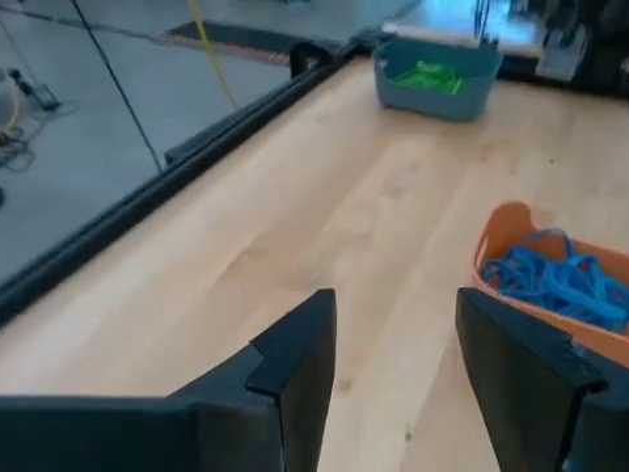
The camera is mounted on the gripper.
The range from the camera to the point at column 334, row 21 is 358.6 cm.
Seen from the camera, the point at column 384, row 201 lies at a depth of 41.4 cm.
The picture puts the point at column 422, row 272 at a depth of 34.2 cm.
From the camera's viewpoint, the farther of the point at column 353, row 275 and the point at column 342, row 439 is the point at column 353, row 275.
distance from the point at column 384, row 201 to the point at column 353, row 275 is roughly 10.3 cm
